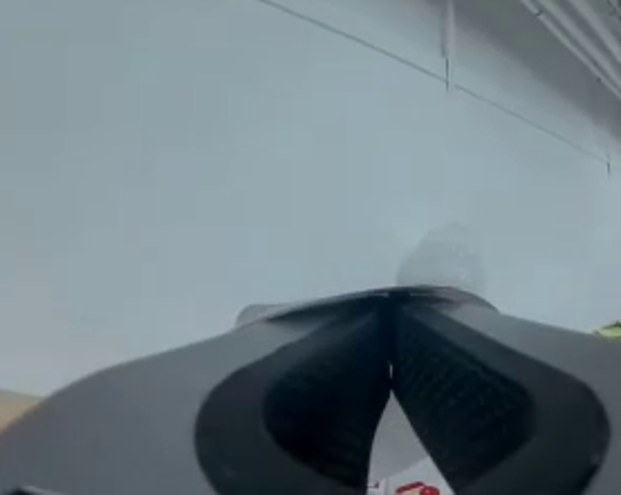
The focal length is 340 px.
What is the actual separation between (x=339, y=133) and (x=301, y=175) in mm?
239

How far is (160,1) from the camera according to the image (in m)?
0.929

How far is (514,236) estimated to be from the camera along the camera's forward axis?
1727 millimetres

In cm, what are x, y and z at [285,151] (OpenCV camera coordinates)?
(-9.2, -32.8, 116.2)

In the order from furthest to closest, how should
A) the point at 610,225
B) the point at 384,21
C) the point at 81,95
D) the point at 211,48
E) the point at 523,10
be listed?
the point at 610,225 > the point at 523,10 > the point at 384,21 > the point at 211,48 > the point at 81,95

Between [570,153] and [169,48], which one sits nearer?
[169,48]

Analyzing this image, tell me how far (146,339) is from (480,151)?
1.683m

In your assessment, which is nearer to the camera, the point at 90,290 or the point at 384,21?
the point at 90,290

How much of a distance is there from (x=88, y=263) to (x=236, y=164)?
0.526 m

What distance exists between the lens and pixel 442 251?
4.026 ft

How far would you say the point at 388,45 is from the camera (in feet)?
4.378

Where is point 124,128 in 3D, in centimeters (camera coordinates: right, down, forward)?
(-57.0, -31.6, 94.4)

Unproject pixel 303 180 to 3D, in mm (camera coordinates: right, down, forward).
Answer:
(-27, -232, 1196)

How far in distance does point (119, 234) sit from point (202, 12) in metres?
0.784

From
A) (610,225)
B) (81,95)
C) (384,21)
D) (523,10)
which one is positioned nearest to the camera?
(81,95)

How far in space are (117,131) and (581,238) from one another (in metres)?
2.884

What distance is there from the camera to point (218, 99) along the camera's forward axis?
105.2 cm

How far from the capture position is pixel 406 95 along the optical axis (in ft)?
4.552

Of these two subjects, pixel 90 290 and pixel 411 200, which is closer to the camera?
pixel 90 290

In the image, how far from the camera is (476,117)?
1.602 metres

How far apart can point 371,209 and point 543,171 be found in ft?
4.825

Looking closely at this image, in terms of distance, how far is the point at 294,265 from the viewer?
1.196 meters

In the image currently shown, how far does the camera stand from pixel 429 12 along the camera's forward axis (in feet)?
4.761
